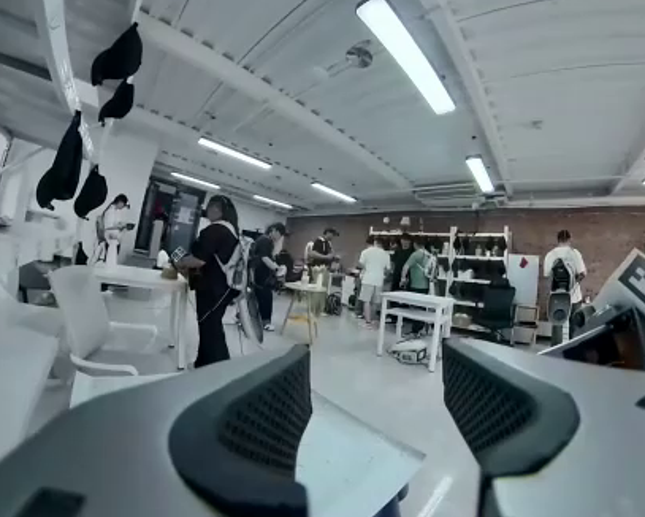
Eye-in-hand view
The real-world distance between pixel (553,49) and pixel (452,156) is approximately 223cm.
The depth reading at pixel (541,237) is 317cm.
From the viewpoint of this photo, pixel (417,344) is 275cm away.
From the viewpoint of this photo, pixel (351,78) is 198cm away.
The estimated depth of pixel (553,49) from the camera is 85cm.
